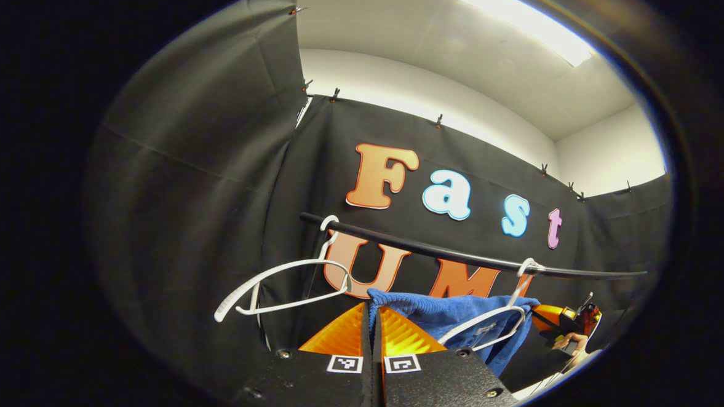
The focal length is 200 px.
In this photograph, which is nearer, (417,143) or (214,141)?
(214,141)

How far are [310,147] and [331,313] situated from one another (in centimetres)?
81.9

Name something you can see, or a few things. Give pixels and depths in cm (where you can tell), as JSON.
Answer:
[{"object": "white hanger", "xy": [282, 287]}, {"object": "black rail", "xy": [449, 254], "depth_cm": 24.8}, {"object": "blue garment", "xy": [460, 315]}]

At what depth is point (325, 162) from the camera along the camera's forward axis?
82.2cm

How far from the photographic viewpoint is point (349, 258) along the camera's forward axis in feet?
2.370

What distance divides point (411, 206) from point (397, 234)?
0.472 feet

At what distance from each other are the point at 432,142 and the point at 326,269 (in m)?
0.795

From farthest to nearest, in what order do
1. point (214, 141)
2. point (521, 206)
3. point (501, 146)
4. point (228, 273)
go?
point (501, 146)
point (521, 206)
point (228, 273)
point (214, 141)

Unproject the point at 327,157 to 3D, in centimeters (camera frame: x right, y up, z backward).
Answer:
(-15.1, 22.9, -82.4)

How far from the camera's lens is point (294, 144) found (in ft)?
2.722

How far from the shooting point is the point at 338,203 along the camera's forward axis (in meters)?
0.770

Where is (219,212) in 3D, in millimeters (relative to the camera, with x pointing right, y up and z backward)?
(-439, -26, -487)

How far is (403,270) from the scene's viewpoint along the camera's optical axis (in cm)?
69.1

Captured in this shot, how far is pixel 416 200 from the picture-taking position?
0.774 m

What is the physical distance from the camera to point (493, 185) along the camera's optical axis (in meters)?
0.773

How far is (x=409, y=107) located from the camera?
38.01 inches

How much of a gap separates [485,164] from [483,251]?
0.480m

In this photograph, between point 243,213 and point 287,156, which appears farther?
point 287,156
